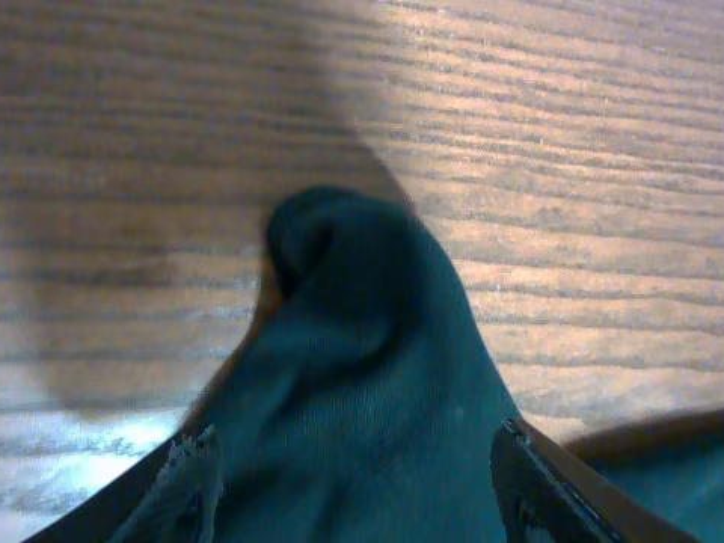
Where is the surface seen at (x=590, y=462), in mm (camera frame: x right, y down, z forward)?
(86, 72, 183)

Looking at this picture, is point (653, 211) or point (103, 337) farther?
point (653, 211)

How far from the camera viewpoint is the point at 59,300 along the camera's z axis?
11.9 centimetres

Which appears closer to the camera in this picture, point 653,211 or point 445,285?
point 445,285

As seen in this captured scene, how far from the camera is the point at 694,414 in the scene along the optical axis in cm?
20.0

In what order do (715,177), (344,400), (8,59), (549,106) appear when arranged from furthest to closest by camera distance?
(715,177) → (549,106) → (344,400) → (8,59)

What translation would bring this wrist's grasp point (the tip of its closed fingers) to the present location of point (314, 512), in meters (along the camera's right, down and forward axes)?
(-0.012, 0.037, 0.049)

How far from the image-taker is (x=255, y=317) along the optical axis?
0.445ft

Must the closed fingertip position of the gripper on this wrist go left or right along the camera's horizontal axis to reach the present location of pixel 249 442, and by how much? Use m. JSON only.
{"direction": "left", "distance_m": 0.029}

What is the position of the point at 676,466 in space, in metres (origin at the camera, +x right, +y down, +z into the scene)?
(0.125, 0.078, 0.194)

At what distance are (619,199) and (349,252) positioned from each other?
105 millimetres

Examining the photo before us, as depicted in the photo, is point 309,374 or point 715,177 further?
point 715,177

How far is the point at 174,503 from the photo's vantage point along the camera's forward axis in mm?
74

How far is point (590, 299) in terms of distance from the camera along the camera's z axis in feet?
0.577

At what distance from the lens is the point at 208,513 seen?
0.092 metres

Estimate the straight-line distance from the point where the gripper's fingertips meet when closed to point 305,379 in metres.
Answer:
0.047

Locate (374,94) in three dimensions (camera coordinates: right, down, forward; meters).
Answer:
(0.004, -0.051, 0.141)

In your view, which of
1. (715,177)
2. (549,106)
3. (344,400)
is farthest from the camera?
(715,177)

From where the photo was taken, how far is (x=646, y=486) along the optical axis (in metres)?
0.188

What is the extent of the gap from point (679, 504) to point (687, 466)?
1.5 centimetres

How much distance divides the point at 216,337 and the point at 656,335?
0.536ft

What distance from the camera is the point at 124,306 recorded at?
0.406ft

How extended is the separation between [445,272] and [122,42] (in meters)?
0.106

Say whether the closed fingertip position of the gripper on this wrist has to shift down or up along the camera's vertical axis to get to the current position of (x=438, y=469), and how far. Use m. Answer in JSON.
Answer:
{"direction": "down", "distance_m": 0.030}

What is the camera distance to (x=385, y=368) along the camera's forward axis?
14.5 cm

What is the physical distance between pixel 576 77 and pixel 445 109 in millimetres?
52

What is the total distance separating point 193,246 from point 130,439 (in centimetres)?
5.3
